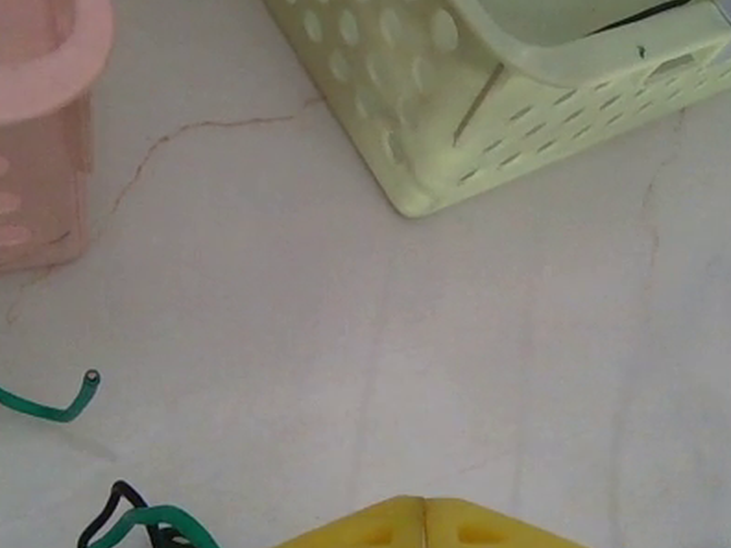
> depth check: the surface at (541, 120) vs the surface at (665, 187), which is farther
The surface at (665, 187)
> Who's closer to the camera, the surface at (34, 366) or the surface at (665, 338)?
The surface at (34, 366)
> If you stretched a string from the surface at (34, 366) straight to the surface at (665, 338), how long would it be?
0.175 metres
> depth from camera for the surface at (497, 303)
0.209 metres
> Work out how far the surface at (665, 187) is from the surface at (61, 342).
0.194 metres
